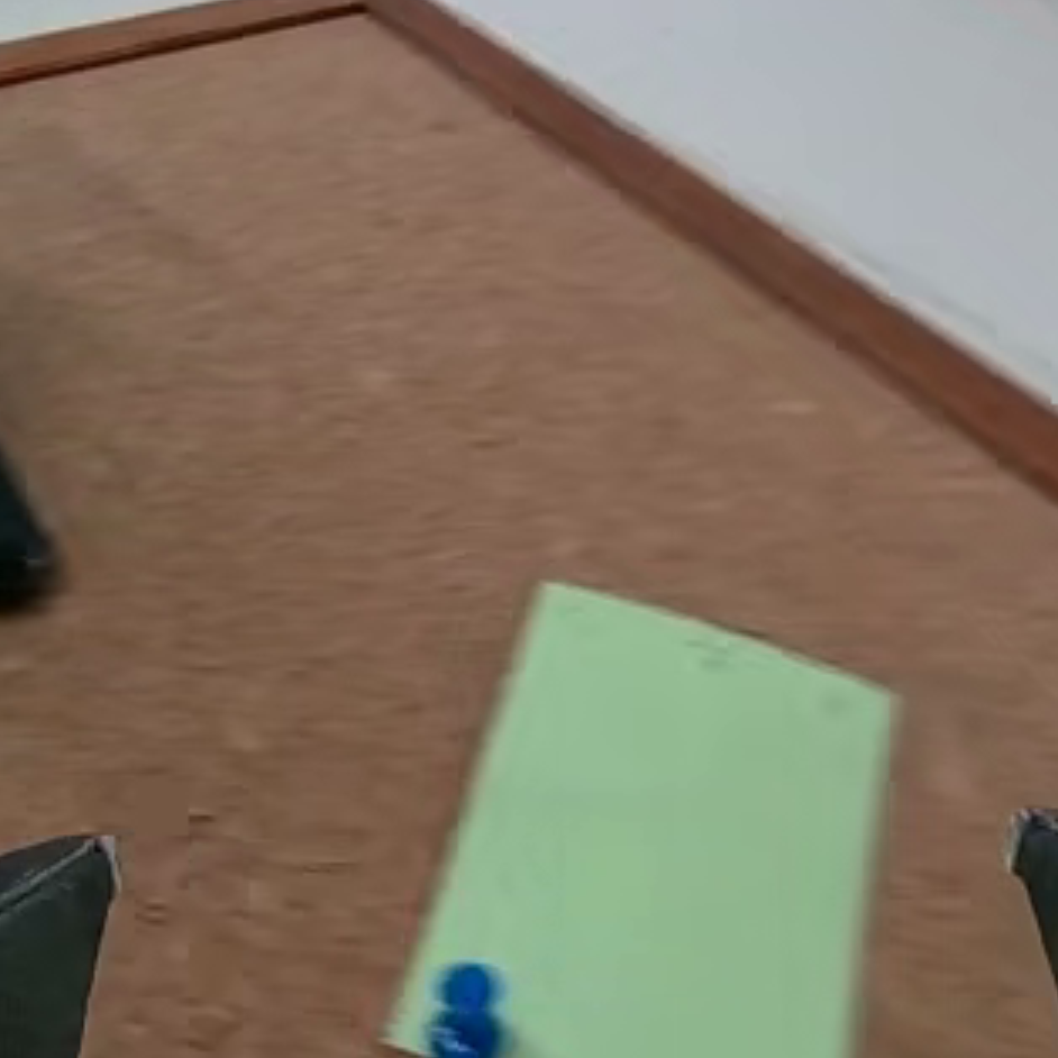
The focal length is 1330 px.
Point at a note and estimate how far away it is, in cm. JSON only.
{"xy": [695, 864], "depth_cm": 16.4}
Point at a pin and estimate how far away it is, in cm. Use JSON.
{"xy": [463, 1022], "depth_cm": 14.3}
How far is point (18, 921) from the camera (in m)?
0.083
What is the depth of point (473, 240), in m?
0.263
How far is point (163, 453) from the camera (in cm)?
21.4
